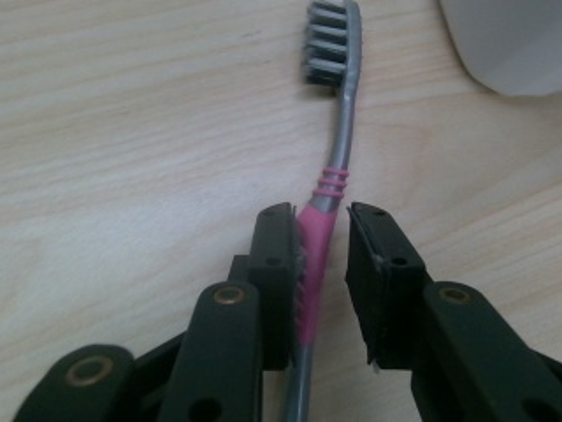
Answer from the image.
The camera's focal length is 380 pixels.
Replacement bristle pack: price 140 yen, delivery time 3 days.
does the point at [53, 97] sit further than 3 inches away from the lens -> yes
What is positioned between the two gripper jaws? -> The handle of the toothbrush is between the jaws.
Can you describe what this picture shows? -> A black robot gripper is held open around the handle of a toothbrush on a light wood-grain surface, with part of a smooth white object in the top right corner.
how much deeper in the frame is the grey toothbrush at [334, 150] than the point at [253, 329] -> 2.3 inches
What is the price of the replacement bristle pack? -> 140 yen
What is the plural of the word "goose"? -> Geese
